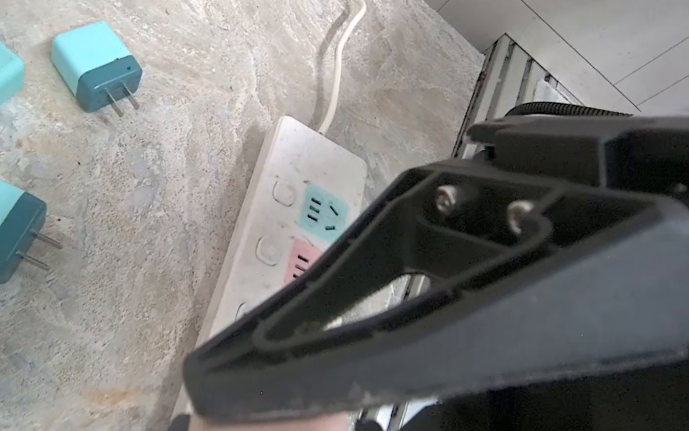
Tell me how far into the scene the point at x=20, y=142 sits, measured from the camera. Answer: 263 millimeters
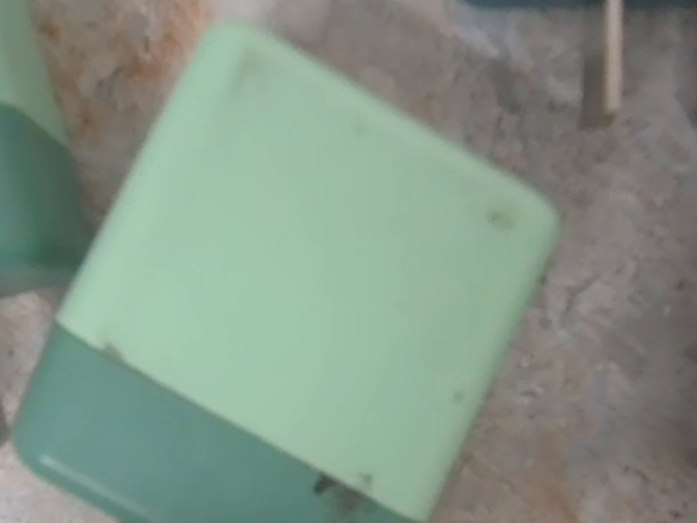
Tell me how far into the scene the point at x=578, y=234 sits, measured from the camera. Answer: 96 millimeters
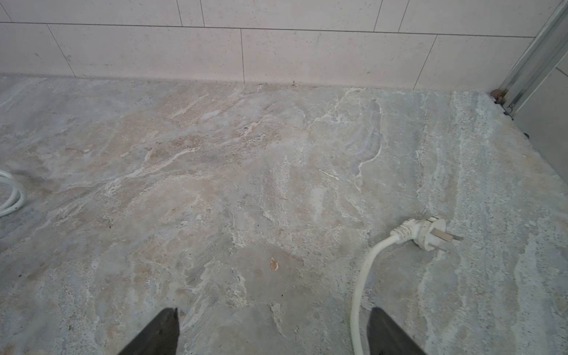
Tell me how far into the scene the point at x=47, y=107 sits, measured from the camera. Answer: 365 millimeters
